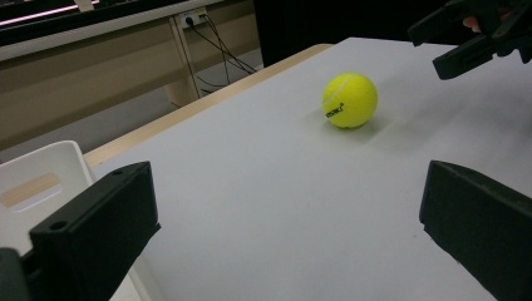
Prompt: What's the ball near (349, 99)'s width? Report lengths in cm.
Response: 6.5 cm.

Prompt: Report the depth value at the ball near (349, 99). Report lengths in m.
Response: 0.319 m.

